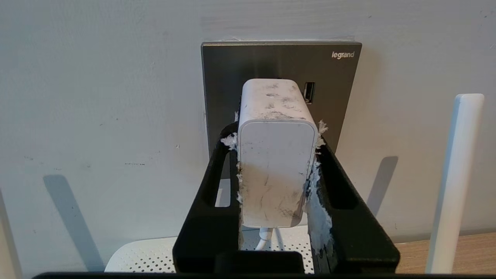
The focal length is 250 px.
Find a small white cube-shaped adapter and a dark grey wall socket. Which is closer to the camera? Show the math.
Small white cube-shaped adapter: at (278, 133), depth ≈ 9.2 cm
Dark grey wall socket: at (316, 63), depth ≈ 13.0 cm
Comparison: 9.2 < 13.0
Closer: small white cube-shaped adapter
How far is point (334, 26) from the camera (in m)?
0.130
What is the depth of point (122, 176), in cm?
16.7
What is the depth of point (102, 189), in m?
0.171
